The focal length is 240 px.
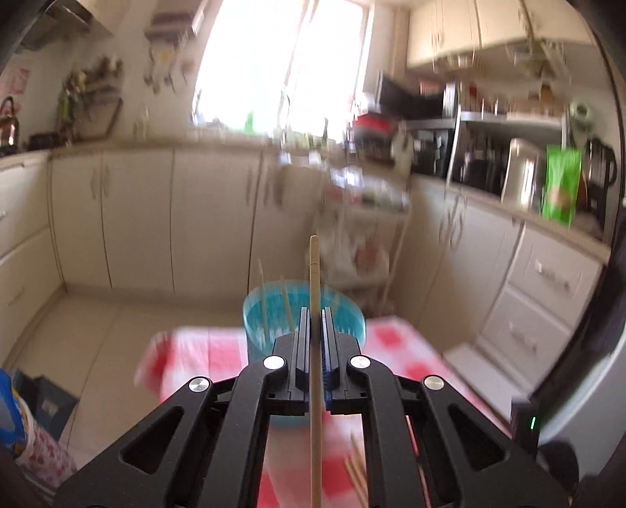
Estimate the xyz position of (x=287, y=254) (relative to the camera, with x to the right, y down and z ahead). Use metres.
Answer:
(-0.110, 0.003, 1.117)

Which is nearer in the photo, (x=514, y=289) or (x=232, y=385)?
(x=232, y=385)

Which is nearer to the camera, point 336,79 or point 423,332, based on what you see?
point 423,332

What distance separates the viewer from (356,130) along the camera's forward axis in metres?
1.216

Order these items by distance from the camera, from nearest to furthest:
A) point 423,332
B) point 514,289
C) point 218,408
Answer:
point 218,408 < point 514,289 < point 423,332

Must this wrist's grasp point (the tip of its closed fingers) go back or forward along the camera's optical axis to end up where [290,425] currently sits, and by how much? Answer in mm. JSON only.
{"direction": "forward", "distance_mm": 131}

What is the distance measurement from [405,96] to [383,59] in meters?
0.403

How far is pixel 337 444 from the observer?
0.242 metres

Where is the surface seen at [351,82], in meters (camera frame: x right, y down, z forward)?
(0.290, -1.254, 1.419)

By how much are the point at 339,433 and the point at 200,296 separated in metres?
1.015

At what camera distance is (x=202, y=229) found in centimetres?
96.3

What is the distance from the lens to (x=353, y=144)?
1.107m

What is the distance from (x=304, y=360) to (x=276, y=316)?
0.676ft

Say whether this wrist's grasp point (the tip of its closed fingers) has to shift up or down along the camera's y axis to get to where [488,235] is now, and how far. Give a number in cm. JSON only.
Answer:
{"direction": "up", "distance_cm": 10.4}

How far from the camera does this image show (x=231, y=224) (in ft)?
3.260

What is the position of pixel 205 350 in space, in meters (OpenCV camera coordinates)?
(-0.177, 0.162, 0.354)

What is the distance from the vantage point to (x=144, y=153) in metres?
0.754

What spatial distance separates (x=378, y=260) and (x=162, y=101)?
61.35 inches

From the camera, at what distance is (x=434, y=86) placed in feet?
3.792

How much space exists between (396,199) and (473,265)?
402 mm

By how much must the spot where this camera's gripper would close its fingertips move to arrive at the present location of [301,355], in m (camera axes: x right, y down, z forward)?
(-0.004, 0.004, -0.043)

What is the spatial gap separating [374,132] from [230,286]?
3.685ft

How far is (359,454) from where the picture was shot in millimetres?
227

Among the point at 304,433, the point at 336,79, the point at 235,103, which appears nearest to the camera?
the point at 304,433

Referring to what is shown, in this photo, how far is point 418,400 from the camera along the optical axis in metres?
0.062

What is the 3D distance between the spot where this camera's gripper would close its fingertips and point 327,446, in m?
0.240

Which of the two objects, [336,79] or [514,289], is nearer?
[514,289]
